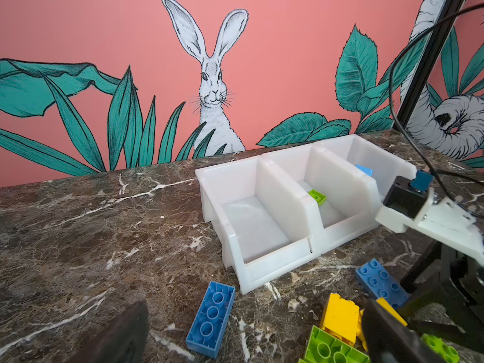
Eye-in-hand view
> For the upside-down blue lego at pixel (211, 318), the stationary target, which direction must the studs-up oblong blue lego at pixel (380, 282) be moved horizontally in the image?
left
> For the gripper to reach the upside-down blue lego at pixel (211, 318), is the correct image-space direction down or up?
down
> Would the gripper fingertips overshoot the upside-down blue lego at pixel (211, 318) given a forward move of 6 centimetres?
no
